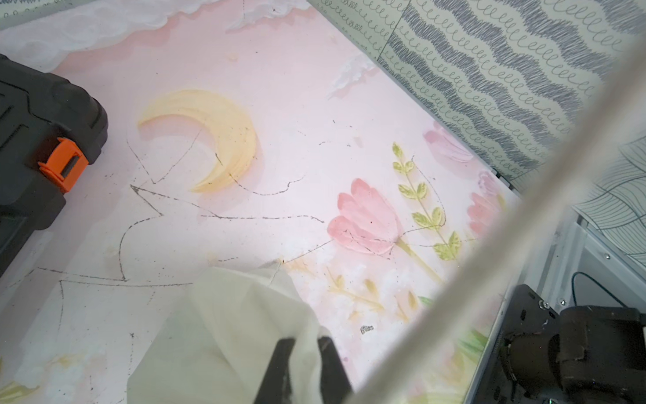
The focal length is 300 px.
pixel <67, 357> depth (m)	0.259
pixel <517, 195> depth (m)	0.569
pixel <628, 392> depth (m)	0.264
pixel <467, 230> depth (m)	0.474
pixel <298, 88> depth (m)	0.470
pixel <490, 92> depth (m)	0.535
